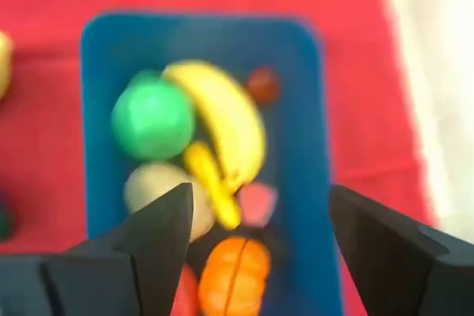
Along the approach axis only, how far from the fingertips to the orange (mm)? Just the number. 30
The green ball, left or right of the fingertips, and how much (mm)? Just the number. Count right as positive. -56
In the direction the gripper is pointing, how far off is the yellow banana (mm)? Just the number. 81
What left/right and up/down correction puts the orange dead ahead of the jaws (mm)? Just the number. Use signs: + is right and down. (-10, 64)
Please check if the fingers are aligned to the yellow banana within 9.5 mm. True or false? false
How far back from the lens is the green ball (mm)? Just the number. 157
